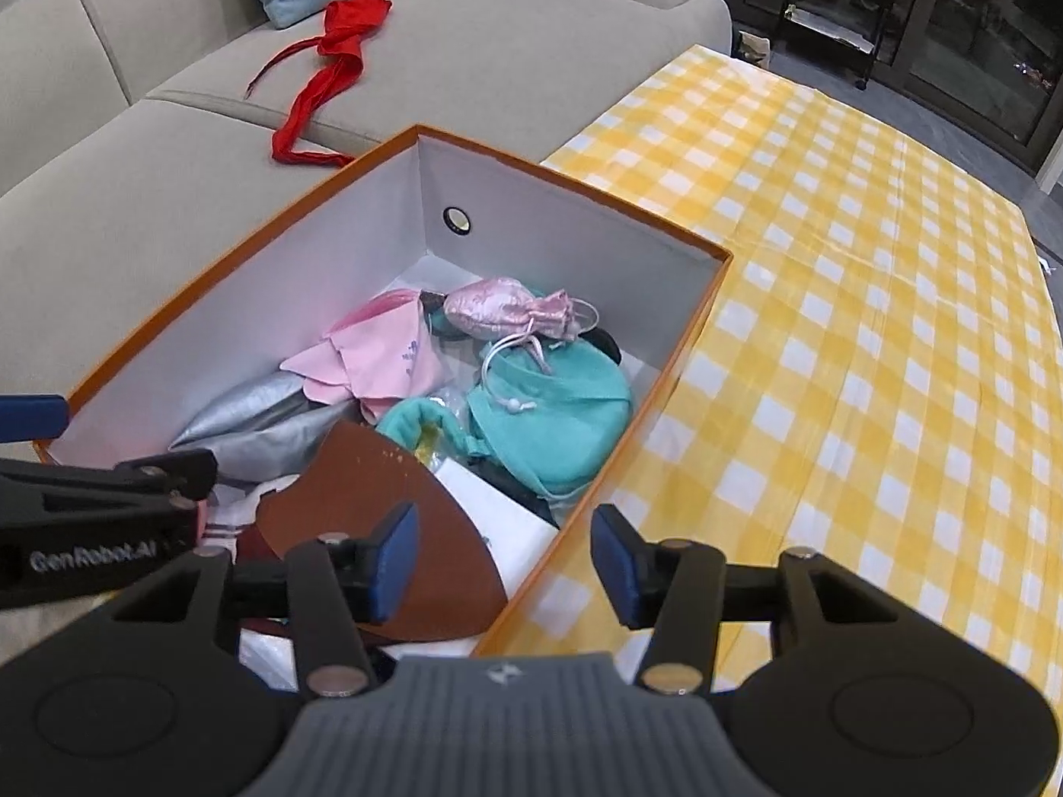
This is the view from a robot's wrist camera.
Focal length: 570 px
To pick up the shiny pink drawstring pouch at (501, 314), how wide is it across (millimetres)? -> 32 millimetres.
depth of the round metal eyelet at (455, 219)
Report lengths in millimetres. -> 382 millimetres.
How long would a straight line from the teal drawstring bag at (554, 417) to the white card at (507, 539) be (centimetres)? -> 7.5 centimetres.
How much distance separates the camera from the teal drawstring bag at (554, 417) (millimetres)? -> 308 millimetres.
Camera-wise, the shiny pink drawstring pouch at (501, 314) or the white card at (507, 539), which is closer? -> The white card.
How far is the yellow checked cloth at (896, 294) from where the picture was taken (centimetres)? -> 43.2 centimetres.
